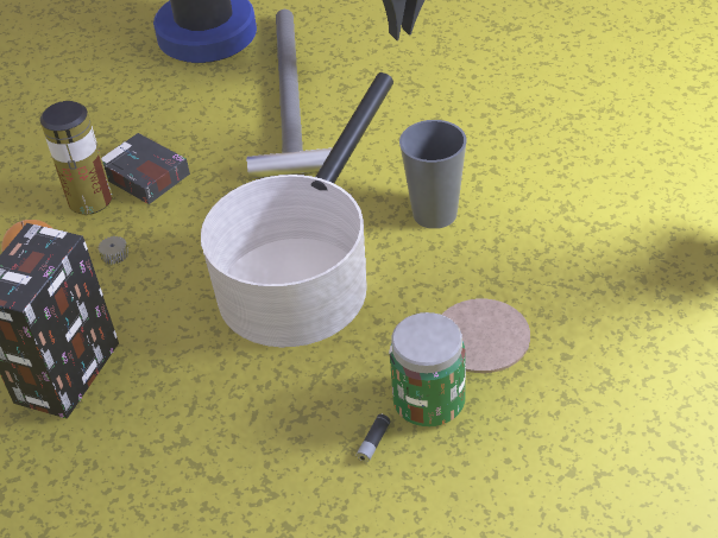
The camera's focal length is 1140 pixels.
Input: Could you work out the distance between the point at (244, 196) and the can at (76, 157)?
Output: 0.2 m
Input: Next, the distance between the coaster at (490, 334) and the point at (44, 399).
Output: 0.5 m
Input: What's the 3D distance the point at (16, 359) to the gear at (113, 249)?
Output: 0.2 m
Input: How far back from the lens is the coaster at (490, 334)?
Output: 1.2 m
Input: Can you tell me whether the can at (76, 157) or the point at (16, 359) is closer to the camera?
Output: the point at (16, 359)
